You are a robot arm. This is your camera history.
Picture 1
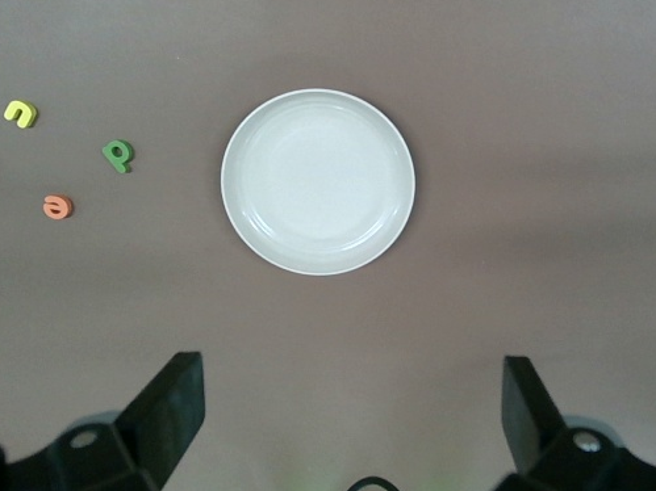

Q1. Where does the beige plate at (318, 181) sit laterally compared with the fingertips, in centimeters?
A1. The off-center distance of the beige plate at (318, 181) from the gripper centerline is 6.3 centimeters left.

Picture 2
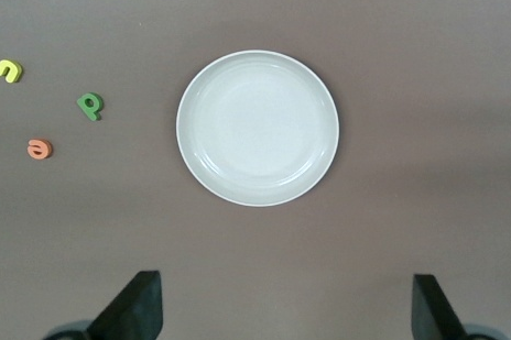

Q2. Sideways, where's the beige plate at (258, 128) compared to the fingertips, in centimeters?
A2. The side offset from the fingertips to the beige plate at (258, 128) works out to 6.3 centimeters left.

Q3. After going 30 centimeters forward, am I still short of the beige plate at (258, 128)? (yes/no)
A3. Yes.

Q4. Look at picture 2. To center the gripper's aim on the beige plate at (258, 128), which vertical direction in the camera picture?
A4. Pointing the TCP at the beige plate at (258, 128) means moving it in the image up.

